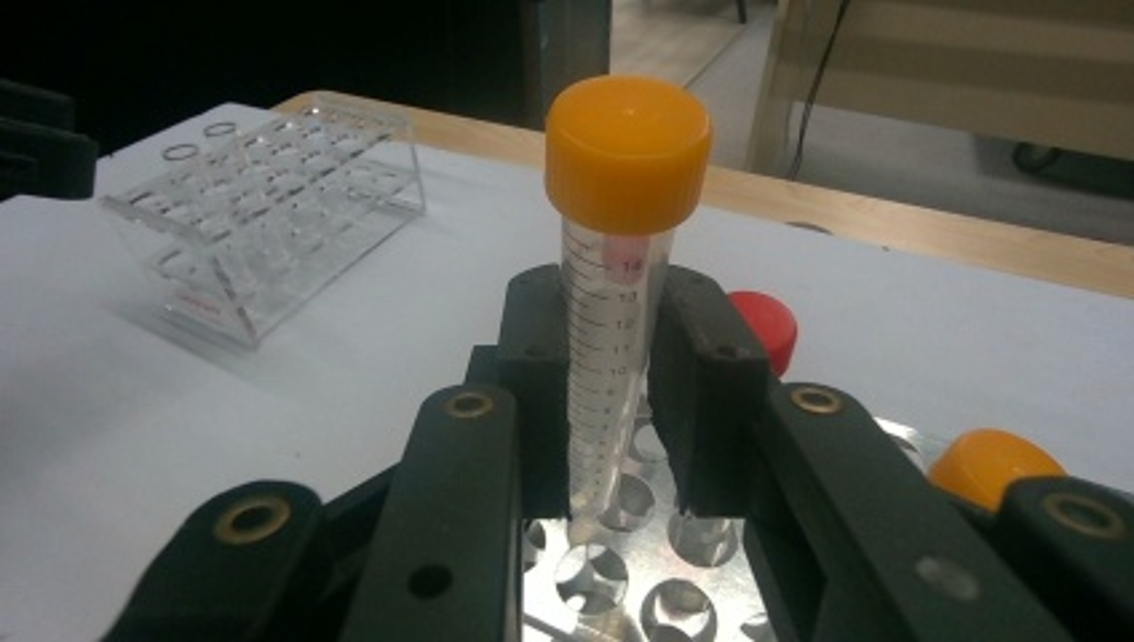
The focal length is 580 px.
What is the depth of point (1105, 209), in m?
1.66
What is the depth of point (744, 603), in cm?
14.4
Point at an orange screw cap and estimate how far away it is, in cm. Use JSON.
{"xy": [627, 121], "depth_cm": 6.2}
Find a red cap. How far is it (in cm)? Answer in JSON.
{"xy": [768, 319], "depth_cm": 13.0}
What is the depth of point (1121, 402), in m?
0.28
